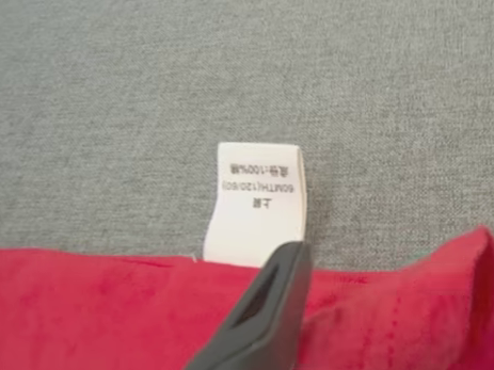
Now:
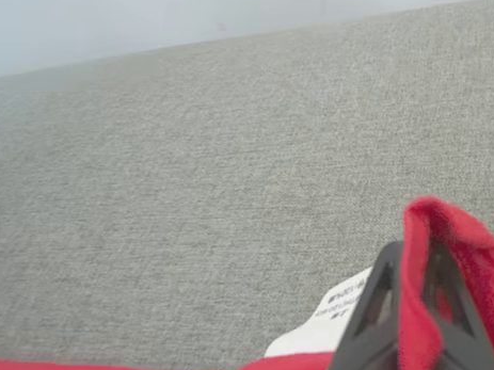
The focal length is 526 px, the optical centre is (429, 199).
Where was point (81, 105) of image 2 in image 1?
[4, 1]
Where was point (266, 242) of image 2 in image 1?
[191, 121]
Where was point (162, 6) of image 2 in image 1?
out of view
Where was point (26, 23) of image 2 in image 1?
out of view
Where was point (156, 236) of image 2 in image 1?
[84, 120]
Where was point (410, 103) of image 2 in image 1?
out of view
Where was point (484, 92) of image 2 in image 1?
out of view
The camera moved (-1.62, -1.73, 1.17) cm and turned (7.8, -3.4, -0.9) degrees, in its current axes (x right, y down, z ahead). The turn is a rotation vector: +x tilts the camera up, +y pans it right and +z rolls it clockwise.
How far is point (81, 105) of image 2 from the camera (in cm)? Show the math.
In image 1: (4, 1)
Lens distortion: too large to triangulate
Estimated depth ~ 27.1 cm
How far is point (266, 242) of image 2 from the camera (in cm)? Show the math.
In image 1: (191, 121)
Lens distortion: small
Without the rotation = (191, 121) rotated by (-7.8, 3.4, 0.9) degrees = (231, 191)
Disparity in y = 191 - 242 = -51 px
Pixels from centre = 191 - 199 = -8 px
Depth = (focal length * move down - pixels from centre * move ahead) / disparity = (526 * (-1.73) - (-8) * 1.17) / (-51) = (-909.98 - (-9.36)) / (-51) = -900.62 / (-51) = 17.7 cm
